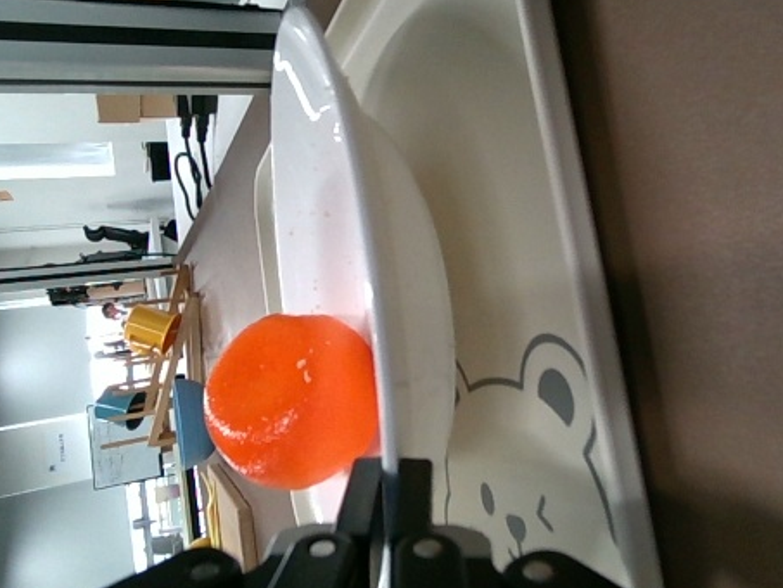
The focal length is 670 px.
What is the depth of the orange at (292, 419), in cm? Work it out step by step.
True size ≈ 6.8 cm
Endpoints: (292, 315), (292, 490)
Size in pixels = 490 - 315 = 175 px
Depth = focal length · true size / size in pixels = 670 · 6.8 / 175 = 26.0 cm
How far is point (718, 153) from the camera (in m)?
0.129
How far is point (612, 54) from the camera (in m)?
0.153
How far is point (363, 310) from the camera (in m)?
0.288
